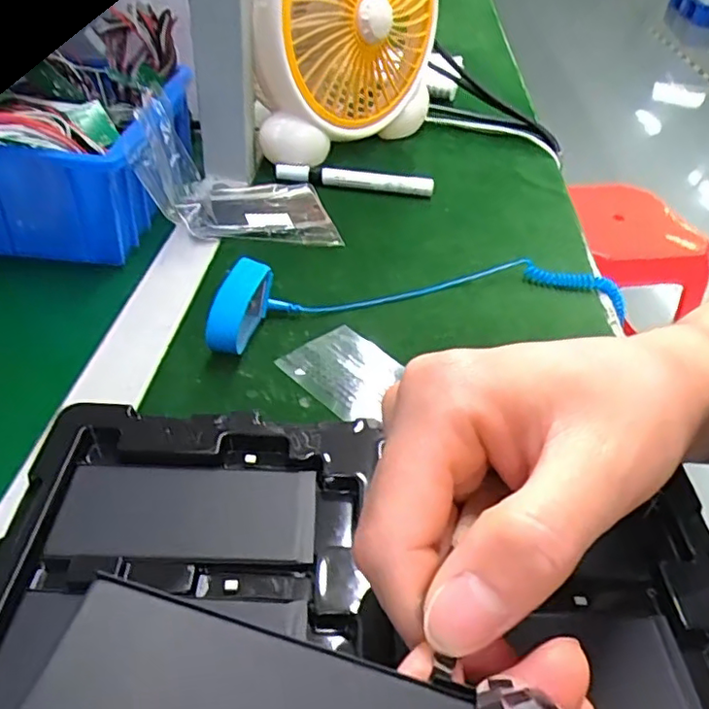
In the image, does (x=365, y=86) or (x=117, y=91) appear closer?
(x=117, y=91)

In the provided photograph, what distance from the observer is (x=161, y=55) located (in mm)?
508

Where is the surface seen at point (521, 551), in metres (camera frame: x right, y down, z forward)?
(0.034, 0.041, 0.127)

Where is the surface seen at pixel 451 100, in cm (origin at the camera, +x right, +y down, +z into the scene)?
(12.2, -32.1, 77.6)

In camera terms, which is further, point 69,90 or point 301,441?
point 69,90

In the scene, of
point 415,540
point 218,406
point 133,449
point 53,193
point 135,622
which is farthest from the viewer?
point 53,193

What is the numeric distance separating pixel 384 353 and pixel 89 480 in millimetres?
194

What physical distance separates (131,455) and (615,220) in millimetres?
1150

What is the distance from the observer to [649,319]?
1.156 m

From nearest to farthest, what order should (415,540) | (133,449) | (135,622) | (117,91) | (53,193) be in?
(135,622) → (415,540) → (133,449) → (53,193) → (117,91)

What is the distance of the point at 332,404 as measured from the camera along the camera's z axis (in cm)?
35.8

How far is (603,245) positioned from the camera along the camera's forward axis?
3.771ft

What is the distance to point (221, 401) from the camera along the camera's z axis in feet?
1.143

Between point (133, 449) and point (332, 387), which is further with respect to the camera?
point (332, 387)

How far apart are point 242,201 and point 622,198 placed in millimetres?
974

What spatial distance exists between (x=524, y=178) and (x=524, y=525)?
53.3 centimetres

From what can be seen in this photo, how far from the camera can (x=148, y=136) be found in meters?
0.413

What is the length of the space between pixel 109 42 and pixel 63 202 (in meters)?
0.184

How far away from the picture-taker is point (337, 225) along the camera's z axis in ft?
1.636

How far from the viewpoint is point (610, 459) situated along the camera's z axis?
14.3 cm

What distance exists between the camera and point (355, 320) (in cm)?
41.7

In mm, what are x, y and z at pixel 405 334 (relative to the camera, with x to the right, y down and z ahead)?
(34, -13, 408)

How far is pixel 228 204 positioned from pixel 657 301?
93.7cm
